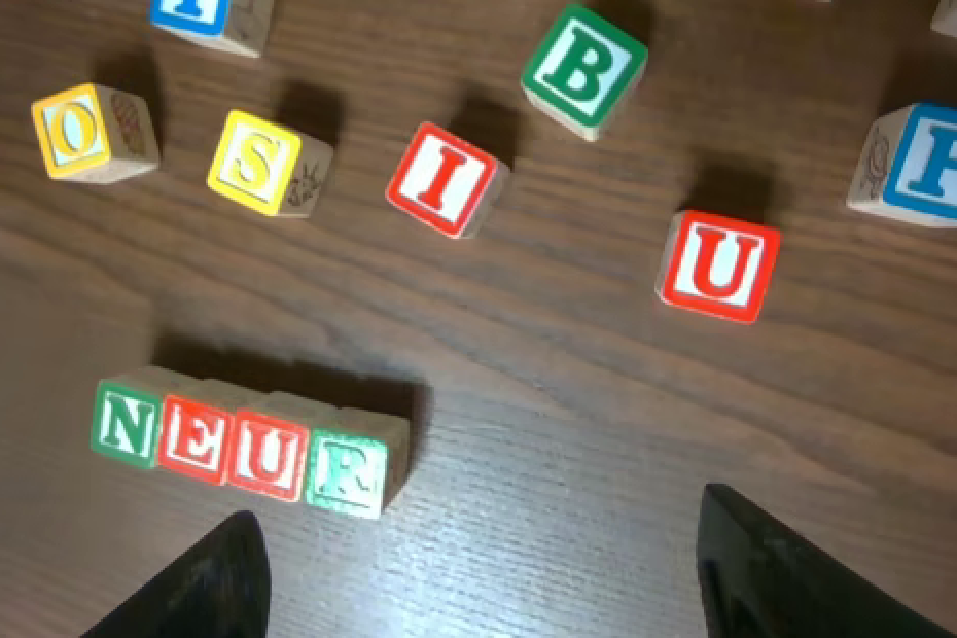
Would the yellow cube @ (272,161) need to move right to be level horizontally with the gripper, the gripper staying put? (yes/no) yes
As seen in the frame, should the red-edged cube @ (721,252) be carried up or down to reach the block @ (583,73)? up
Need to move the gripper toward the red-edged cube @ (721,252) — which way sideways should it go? right
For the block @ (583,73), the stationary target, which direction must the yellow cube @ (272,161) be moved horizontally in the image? right
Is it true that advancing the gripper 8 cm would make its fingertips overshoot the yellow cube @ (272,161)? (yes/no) no
